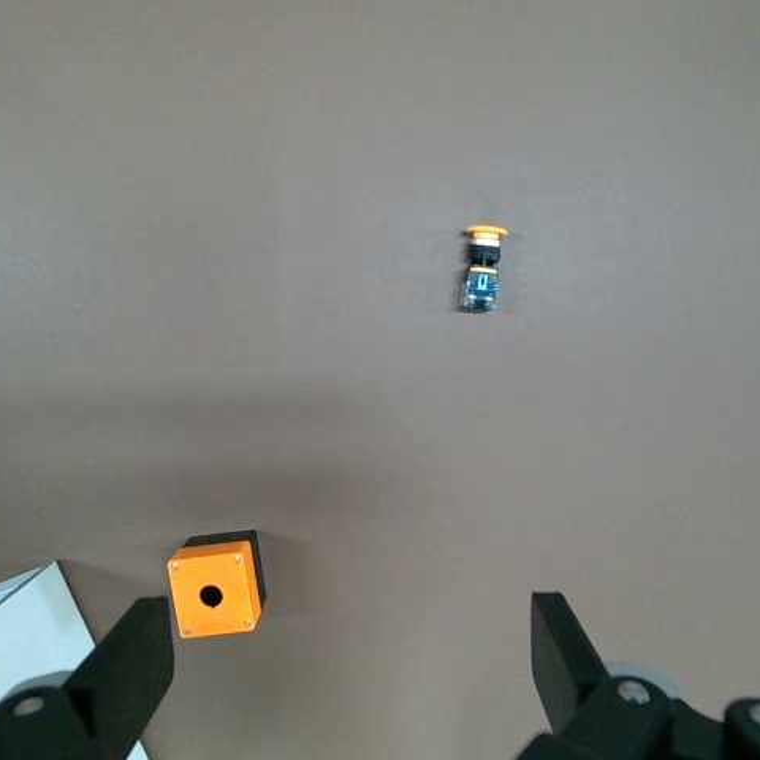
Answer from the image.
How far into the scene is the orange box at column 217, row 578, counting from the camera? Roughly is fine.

Roughly 57 centimeters.

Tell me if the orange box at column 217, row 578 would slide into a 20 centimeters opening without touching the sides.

Yes.

